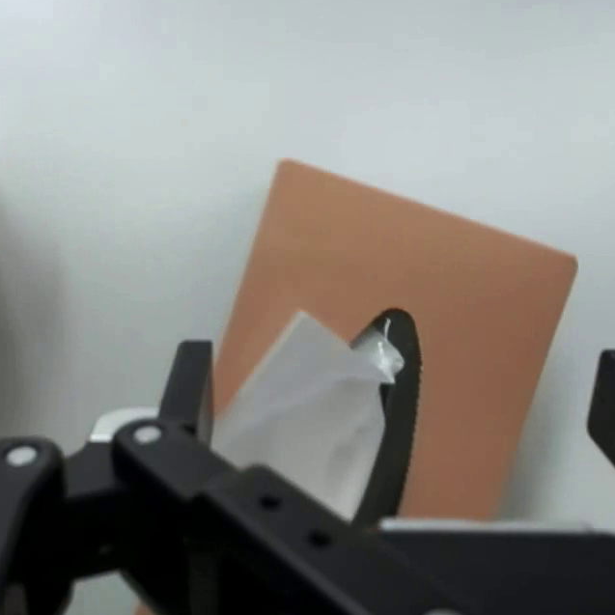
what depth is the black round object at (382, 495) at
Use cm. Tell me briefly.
It's roughly 26cm from the lens.
